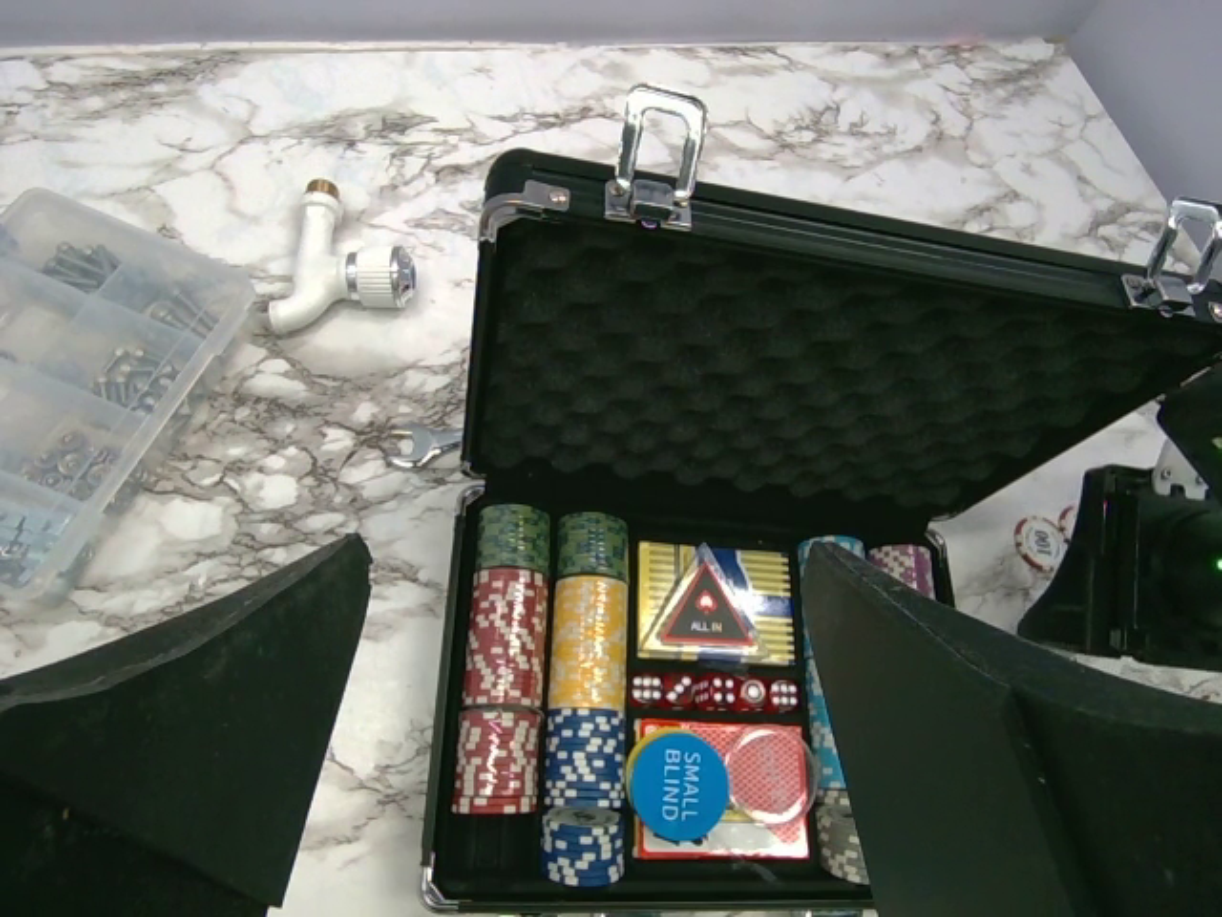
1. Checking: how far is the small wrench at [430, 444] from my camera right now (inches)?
17.7in
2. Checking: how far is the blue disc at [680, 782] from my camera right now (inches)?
14.5in
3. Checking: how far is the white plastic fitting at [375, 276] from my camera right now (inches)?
17.8in
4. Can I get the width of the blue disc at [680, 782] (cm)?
4.9cm
